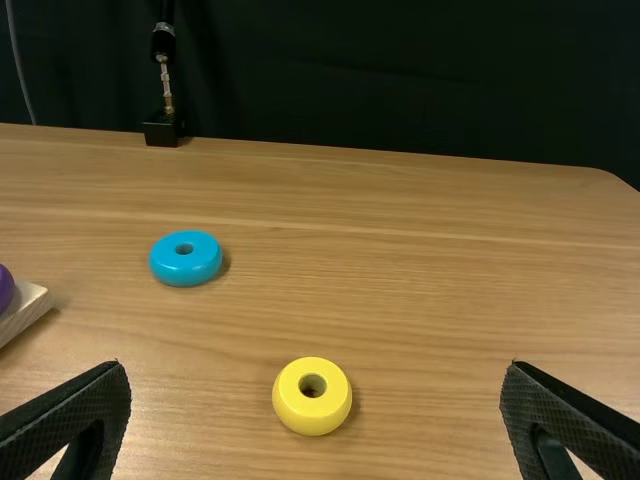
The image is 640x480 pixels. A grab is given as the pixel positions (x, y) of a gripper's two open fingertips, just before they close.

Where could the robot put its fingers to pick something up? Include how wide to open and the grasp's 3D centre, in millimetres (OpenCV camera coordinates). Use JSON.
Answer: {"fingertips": [[137, 271], [233, 256]], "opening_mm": 83, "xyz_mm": [-113, 20, 347]}

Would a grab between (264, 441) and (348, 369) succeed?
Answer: Yes

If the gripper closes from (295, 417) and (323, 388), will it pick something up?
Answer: No

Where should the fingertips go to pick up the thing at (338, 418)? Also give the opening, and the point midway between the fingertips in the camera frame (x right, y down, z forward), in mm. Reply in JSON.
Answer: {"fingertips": [[256, 396], [366, 410]], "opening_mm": 70, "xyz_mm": [-2, 102, 244]}

